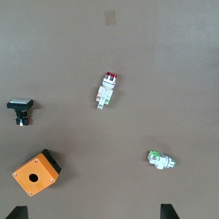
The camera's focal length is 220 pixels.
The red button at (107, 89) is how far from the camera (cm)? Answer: 49.0 centimetres
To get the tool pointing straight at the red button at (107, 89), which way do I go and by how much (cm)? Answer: Right by 0.4 centimetres / up by 11.1 centimetres
